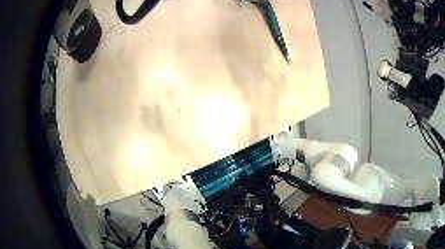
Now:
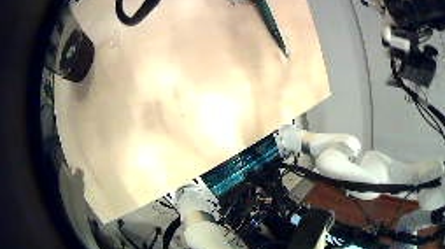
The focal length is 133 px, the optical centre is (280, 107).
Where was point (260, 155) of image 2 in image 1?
[253, 159]
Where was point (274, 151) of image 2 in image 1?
[268, 157]
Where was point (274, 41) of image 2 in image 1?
[277, 46]
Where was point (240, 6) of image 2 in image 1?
[247, 9]
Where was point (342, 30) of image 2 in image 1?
[345, 42]
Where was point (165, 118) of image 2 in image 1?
[161, 111]
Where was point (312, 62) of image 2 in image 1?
[313, 71]
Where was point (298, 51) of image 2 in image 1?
[300, 58]
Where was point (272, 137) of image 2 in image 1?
[267, 142]
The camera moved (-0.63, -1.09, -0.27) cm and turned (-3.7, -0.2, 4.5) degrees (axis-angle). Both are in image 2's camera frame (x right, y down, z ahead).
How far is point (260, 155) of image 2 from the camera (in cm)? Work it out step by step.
In image 1: (253, 159)
Lens distortion: small
Without the rotation = (253, 159) rotated by (3.7, 0.2, -4.5) degrees = (258, 151)
Parallax in y = 151 - 155 = -4 px, too small to triangulate
Estimated depth: about 51.6 cm
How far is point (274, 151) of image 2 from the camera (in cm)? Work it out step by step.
In image 1: (268, 157)
Lens distortion: small
Without the rotation = (268, 157) rotated by (3.7, 0.2, -4.5) degrees = (272, 148)
Parallax in y = 148 - 151 = -3 px, too small to triangulate
Estimated depth: about 55.8 cm
